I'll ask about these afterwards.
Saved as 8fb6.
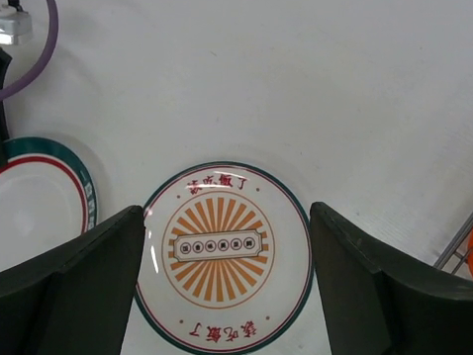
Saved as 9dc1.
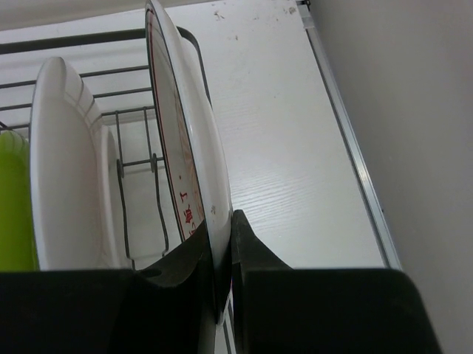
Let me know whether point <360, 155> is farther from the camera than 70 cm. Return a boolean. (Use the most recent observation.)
false
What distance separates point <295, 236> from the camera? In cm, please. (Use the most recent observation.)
Maybe 31.8 cm.
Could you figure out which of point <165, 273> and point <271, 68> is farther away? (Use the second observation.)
Looks like point <271, 68>.
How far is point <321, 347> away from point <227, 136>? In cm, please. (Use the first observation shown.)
Best guess: 21.9 cm.
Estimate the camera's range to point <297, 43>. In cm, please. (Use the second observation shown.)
The depth is 37.5 cm.
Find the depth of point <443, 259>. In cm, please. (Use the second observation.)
Roughly 30.3 cm from the viewpoint.
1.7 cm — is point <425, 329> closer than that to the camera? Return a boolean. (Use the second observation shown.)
false
